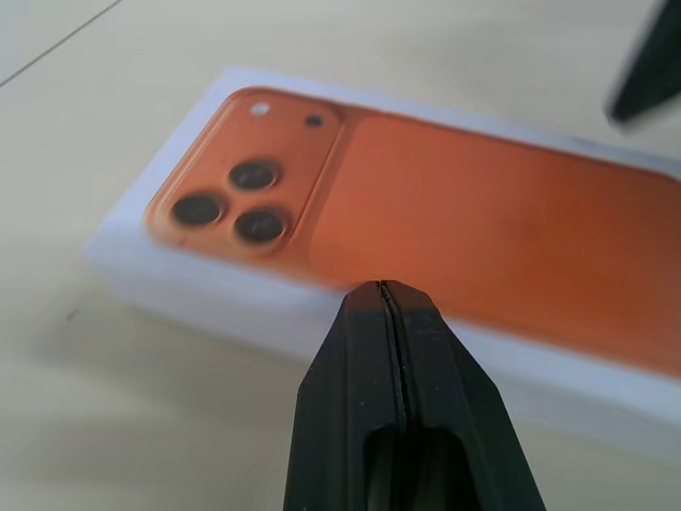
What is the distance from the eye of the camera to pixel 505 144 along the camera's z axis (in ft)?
0.447

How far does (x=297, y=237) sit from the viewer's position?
11.4 cm

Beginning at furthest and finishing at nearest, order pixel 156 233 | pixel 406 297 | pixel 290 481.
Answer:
pixel 156 233 > pixel 406 297 > pixel 290 481

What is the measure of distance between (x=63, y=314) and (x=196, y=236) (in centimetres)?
6.2

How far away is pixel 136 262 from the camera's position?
106 mm

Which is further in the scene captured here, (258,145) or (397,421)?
(258,145)

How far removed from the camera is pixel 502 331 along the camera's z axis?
0.095 m

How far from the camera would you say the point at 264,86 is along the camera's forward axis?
15.8cm

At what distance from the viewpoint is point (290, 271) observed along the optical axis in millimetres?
107

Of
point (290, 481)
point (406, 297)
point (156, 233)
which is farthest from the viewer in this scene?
point (156, 233)

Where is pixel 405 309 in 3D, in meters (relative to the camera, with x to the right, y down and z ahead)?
(0.012, 0.010, 0.075)

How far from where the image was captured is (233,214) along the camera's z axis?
0.389 feet

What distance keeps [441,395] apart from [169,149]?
0.380ft

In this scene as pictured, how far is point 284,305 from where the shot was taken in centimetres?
10.6

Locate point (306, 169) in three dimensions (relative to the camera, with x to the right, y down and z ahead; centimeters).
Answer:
(-1.0, -2.6, 13.0)

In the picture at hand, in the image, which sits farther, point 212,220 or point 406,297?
point 212,220

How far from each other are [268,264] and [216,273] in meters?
0.013

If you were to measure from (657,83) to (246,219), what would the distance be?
123 mm

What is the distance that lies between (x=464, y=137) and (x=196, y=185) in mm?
87

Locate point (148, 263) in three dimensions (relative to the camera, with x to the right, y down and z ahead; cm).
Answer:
(-4.9, 0.2, 10.7)

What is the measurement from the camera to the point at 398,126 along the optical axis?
0.145 meters

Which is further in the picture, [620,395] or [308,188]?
[308,188]

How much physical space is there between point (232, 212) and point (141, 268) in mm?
28
